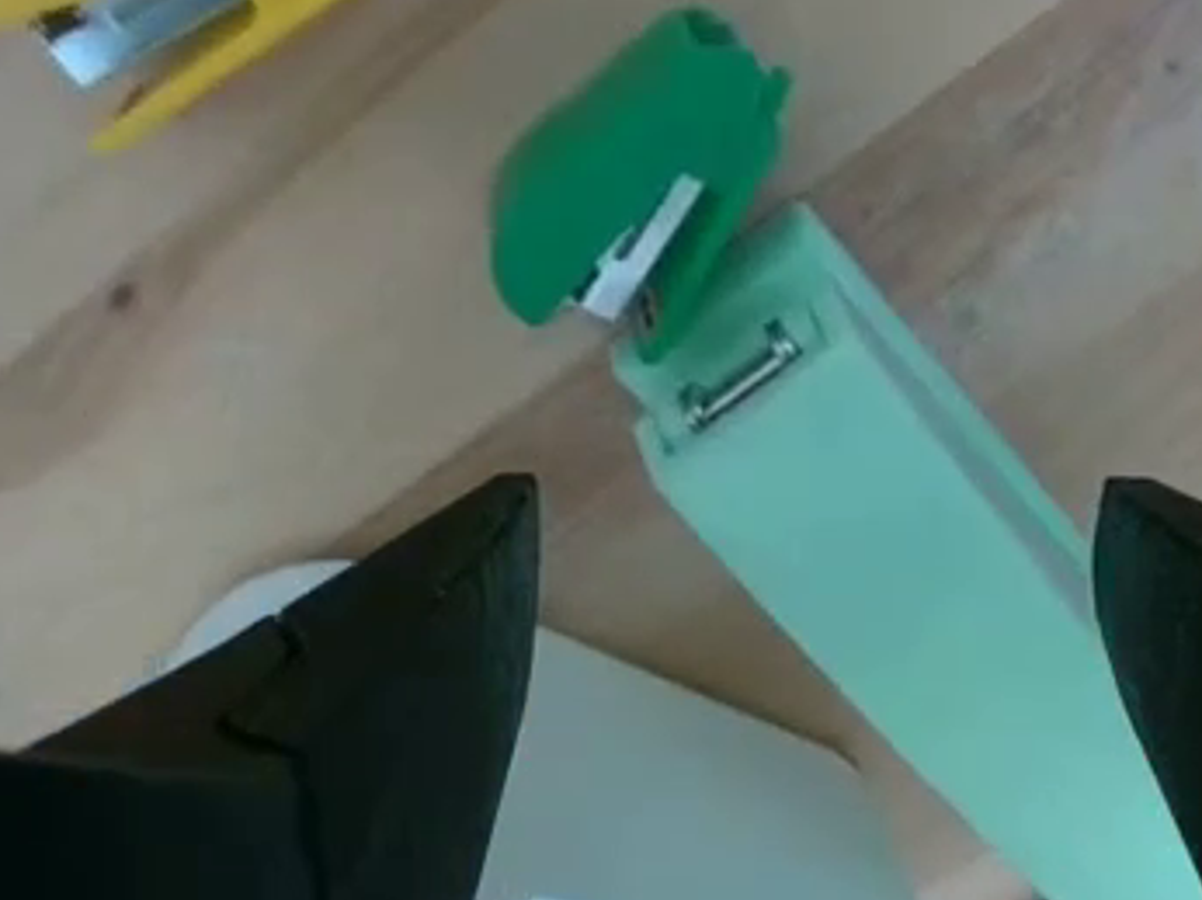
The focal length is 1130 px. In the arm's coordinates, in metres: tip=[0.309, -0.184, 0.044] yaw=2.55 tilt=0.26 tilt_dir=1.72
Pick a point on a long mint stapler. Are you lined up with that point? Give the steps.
Long mint stapler: pixel (925, 561)
Spot straight below the gripper: (778, 425)
Gap right in the image ≈ 0.015 m
Gap up in the image ≈ -0.015 m
Image right, in the arm's axes = (cos(yaw), sin(yaw)) = (cos(2.55), sin(2.55)) = (-0.830, 0.558)
Image up, in the arm's axes = (-sin(yaw), cos(yaw)) = (-0.558, -0.830)
Move = gap right × image right + gap up × image up = 0.015 × (-0.830, 0.558) + (-0.015) × (-0.558, -0.830) = (-0.004, 0.021) m
Goal = tip + move = (0.309, -0.184) + (-0.004, 0.021) = (0.305, -0.163) m
Distance to move = √((-0.004)² + 0.021²) = 0.021 m
Lined up (within 0.02 m)? 0.021 ≥ 0.02, so no
